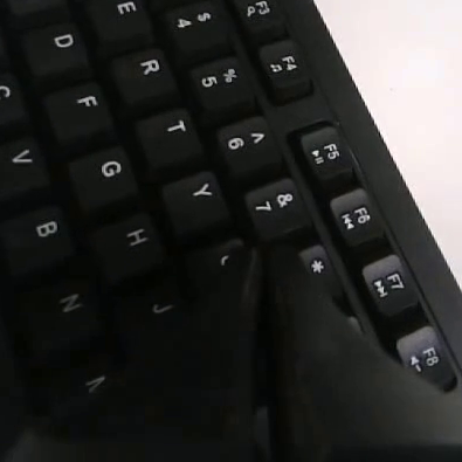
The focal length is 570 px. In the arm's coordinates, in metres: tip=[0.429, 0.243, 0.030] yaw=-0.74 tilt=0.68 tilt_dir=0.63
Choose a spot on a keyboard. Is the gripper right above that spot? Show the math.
Keyboard: pixel (123, 108)
Spot straight below the gripper: (247, 322)
Offset right in the image ≈ -0.034 m
Offset up in the image ≈ 0.055 m
Image right, in the arm's axes = (cos(yaw), sin(yaw)) = (cos(-0.74), sin(-0.74)) = (0.738, -0.674)
Image up, in the arm's axes = (-sin(yaw), cos(yaw)) = (0.674, 0.738)
Move = offset right · image right + offset up · image up = -0.034 · (0.738, -0.674) + 0.055 · (0.674, 0.738) = (0.012, 0.064) m
New position = tip + move = (0.429, 0.243) + (0.012, 0.064) = (0.441, 0.307) m
Distance to move = √(0.012² + 0.064²) = 0.065 m
Lined up (within 0.02 m)? 0.065 ≥ 0.02, so no
